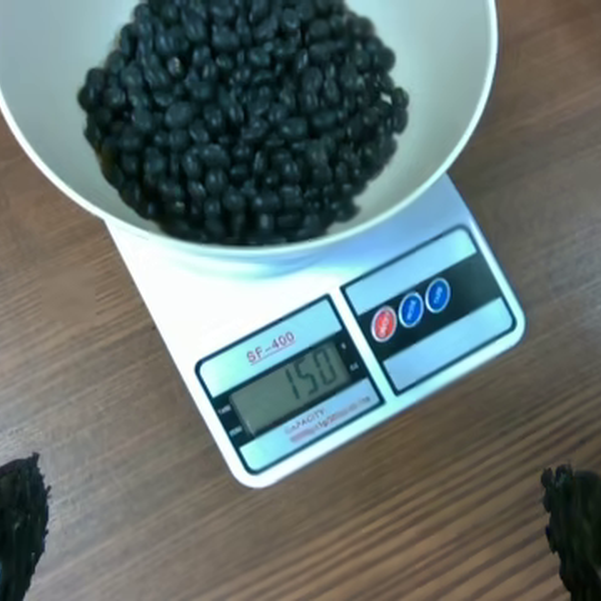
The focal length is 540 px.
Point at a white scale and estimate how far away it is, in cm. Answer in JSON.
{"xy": [314, 348], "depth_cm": 24.3}
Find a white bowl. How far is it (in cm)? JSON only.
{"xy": [47, 35], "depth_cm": 20.0}
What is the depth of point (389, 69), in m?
0.240
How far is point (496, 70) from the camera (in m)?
0.297
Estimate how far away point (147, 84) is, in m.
0.222
